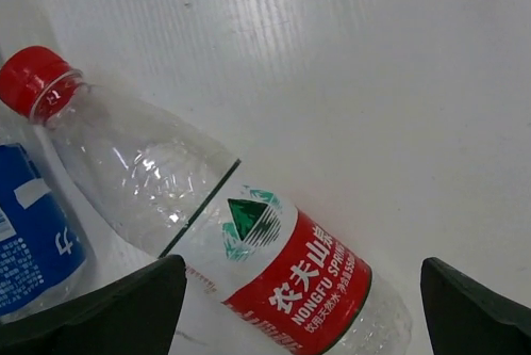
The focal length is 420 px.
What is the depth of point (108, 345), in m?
0.096
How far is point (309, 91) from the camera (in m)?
0.236
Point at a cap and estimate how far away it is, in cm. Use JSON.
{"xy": [32, 70], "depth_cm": 18.2}
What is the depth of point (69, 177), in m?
0.228
